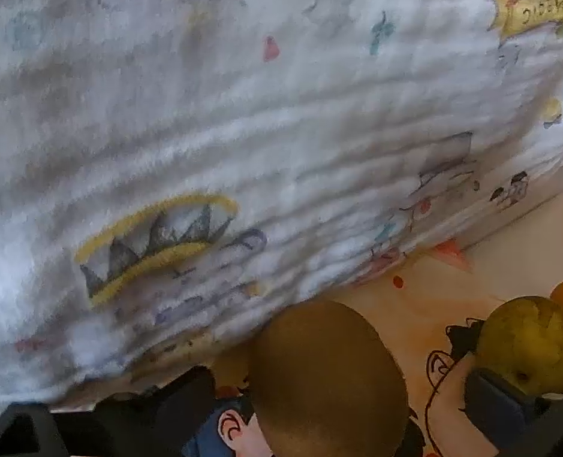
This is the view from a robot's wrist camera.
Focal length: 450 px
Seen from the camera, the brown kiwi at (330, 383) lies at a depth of 12.4 cm.
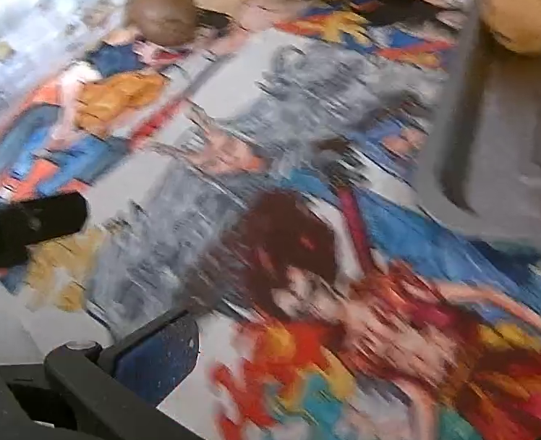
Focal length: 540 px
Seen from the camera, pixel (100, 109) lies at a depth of 37.6 cm.
